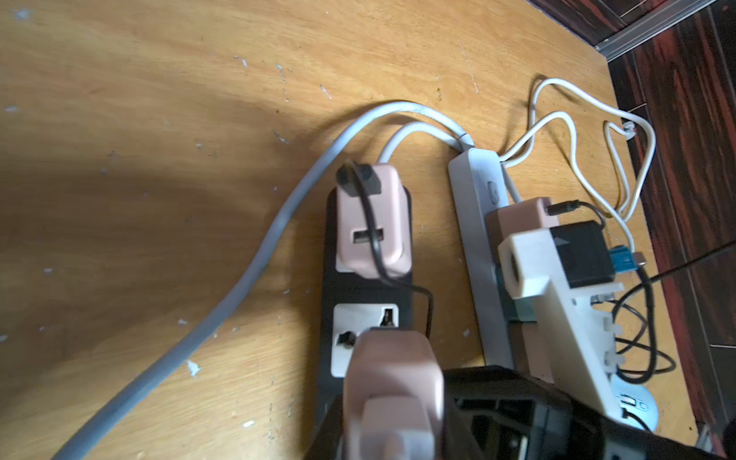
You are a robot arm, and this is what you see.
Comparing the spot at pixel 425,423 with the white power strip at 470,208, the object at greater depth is the white power strip at 470,208.
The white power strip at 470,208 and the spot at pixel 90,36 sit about 248 mm from each other.
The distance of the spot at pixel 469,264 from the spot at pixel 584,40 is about 607 mm.
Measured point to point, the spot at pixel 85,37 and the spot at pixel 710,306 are 867 mm apart.
